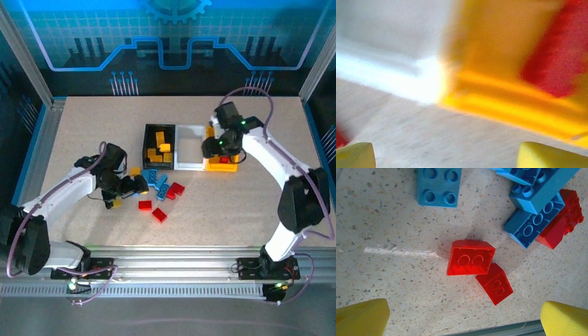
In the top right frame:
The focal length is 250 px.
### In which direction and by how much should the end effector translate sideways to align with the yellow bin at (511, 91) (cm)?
right by 5 cm

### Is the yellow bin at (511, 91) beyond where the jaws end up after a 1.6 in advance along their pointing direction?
yes

